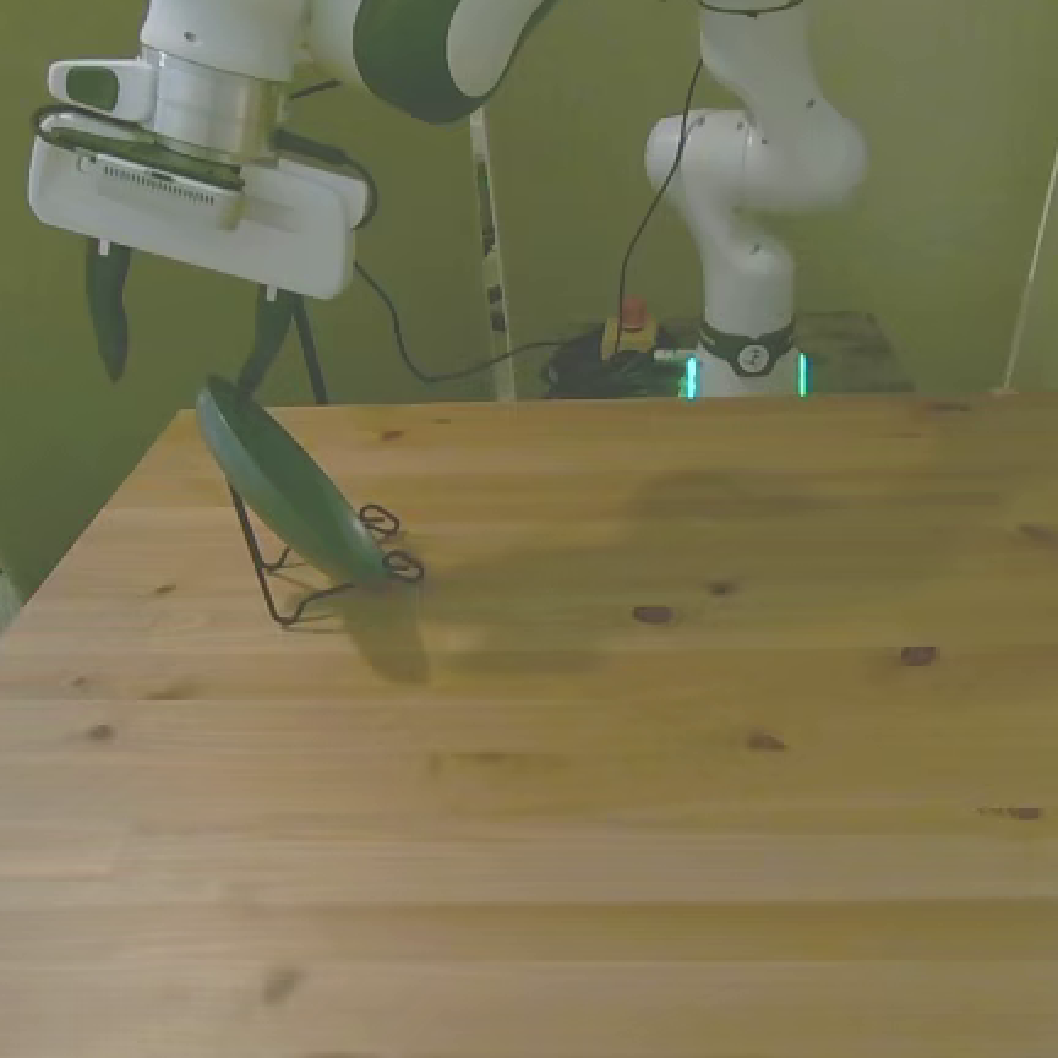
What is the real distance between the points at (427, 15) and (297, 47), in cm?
10.8
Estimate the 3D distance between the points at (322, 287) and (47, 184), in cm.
17.5
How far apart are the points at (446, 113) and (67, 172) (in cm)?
23.9
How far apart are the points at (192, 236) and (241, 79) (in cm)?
10.8
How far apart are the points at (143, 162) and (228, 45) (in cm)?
10.1
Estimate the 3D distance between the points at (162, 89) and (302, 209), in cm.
9.9
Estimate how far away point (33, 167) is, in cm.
58.6
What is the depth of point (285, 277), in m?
0.619
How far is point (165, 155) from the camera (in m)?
0.576
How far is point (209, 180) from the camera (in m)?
0.595
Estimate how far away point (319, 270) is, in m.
0.616
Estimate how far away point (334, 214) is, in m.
0.602
